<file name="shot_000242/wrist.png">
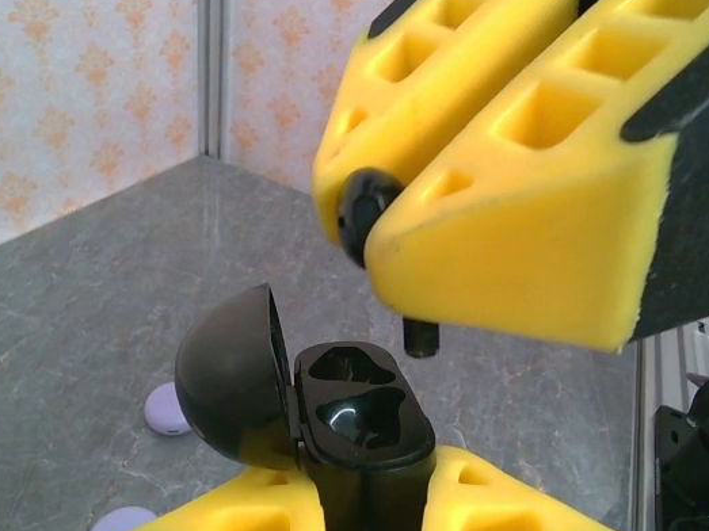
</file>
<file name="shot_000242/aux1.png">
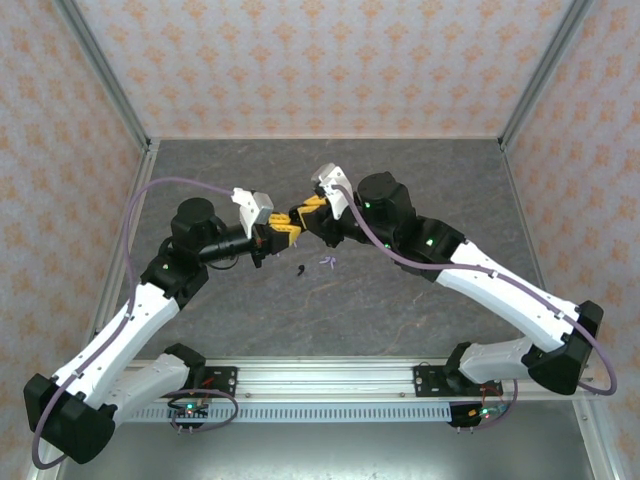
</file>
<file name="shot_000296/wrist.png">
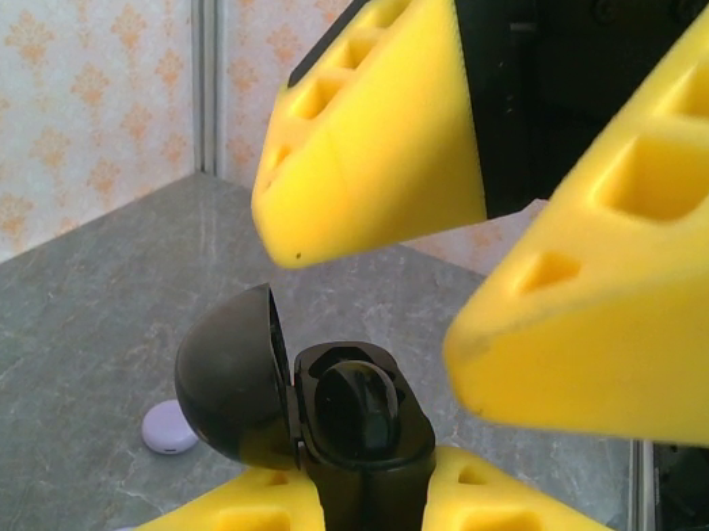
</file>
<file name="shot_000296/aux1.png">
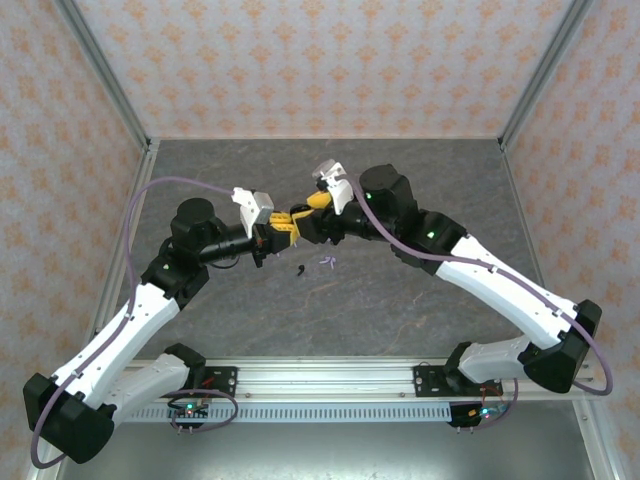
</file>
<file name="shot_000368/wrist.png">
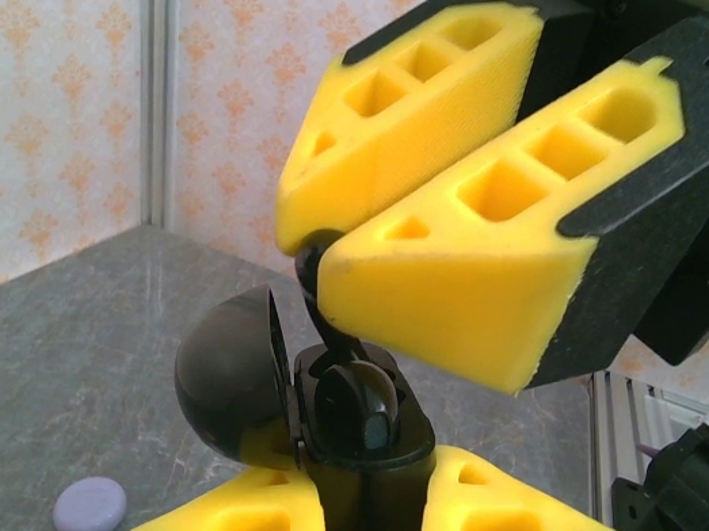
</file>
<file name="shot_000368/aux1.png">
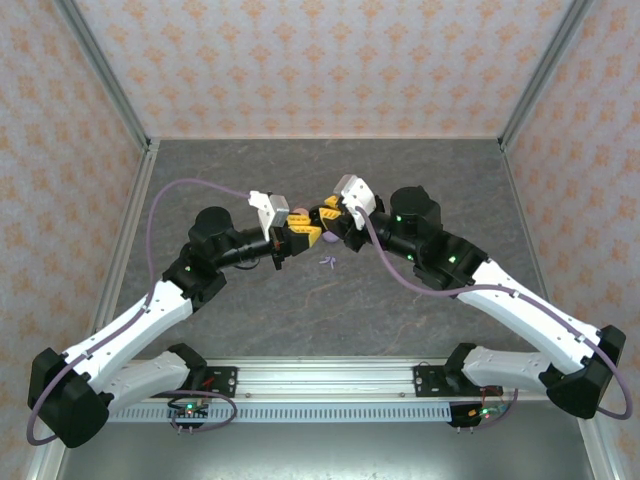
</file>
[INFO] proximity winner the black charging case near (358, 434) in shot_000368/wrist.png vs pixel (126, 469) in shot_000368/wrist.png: the black charging case near (358, 434) in shot_000368/wrist.png
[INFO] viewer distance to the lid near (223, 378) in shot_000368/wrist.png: 3 inches
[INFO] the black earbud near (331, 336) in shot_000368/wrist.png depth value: 4 inches
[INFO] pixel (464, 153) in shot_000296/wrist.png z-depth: 5 inches
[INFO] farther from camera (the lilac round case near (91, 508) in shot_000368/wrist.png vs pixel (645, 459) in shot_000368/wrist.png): pixel (645, 459) in shot_000368/wrist.png
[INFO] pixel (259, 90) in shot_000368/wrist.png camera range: 30 inches
